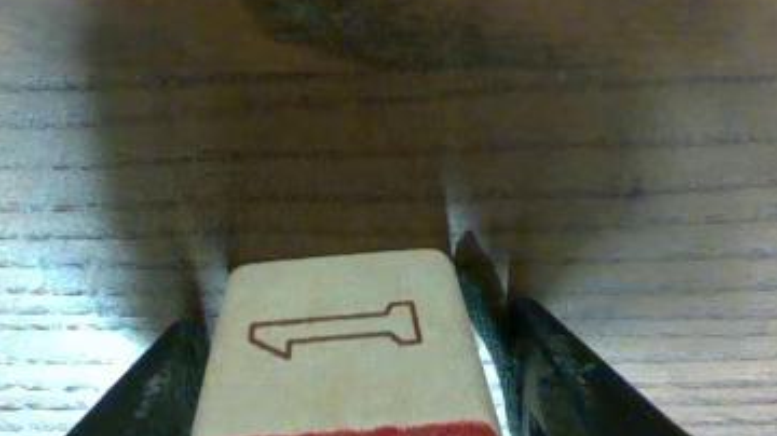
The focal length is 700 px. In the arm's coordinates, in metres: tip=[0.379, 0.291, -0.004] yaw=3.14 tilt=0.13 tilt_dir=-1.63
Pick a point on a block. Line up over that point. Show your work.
Block: pixel (346, 419)
Where the gripper would land: (334, 358)
Gap right in the picture ≈ 0.001 m
Gap up in the picture ≈ 0.014 m (measured in the arm's xy plane; from this camera angle, the point appears below the landing spot)
Picture right, in the arm's axes = (cos(yaw), sin(yaw)) = (cos(3.14), sin(3.14)) = (-1.000, 0.002)
Picture up, in the arm's axes = (-sin(yaw), cos(yaw)) = (-0.002, -1.000)
Move = gap right × picture right + gap up × picture up = 0.001 × (-1.000, 0.002) + 0.014 × (-0.002, -1.000) = (-0.001, -0.014) m
Target = tip + move = (0.379, 0.291) + (-0.001, -0.014) = (0.378, 0.277) m
Distance to move = √((-0.001)² + (-0.014)²) = 0.014 m
Lined up before the move (within 0.02 m)? 0.014 < 0.02, so yes
